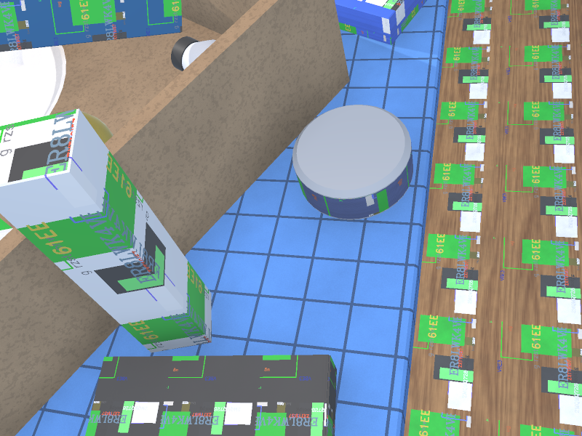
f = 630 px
camera depth of the spot at pixel (78, 57) ... 62 cm
measured distance the box @ (100, 229) to the can @ (353, 161) ... 19 cm
distance camera to the can @ (353, 161) ... 43 cm
the box @ (100, 229) camera distance ... 30 cm
